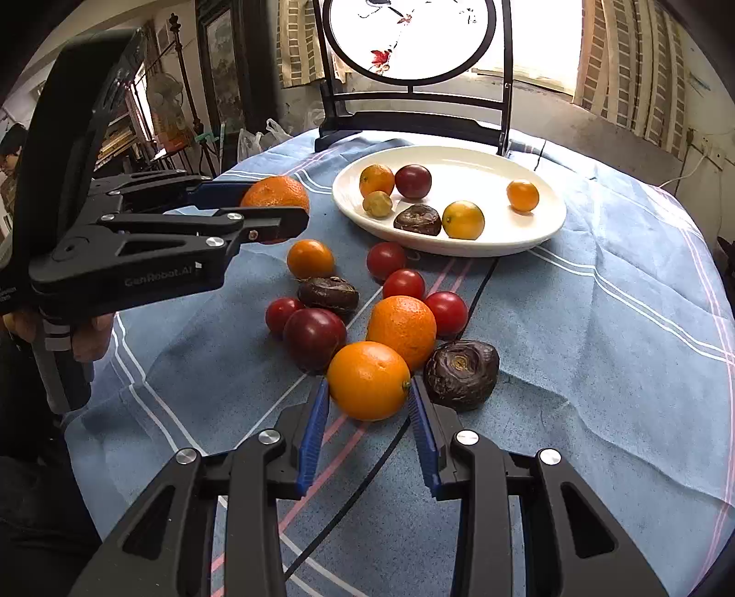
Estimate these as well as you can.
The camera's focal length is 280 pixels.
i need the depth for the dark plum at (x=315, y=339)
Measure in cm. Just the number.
16.0

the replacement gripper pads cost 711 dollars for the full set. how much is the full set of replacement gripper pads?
711 dollars

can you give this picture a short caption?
two grippers sorting fruit at a table

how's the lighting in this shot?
daylight comes in from a bright, washed-out window at the back, and the table is still clearly lit.

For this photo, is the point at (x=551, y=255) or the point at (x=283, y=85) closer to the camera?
point at (x=551, y=255)

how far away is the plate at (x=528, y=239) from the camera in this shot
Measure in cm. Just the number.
18.8

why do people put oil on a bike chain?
it cuts down friction and wear and helps keep the chain from rusting.

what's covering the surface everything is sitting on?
a blue cloth with striped lines

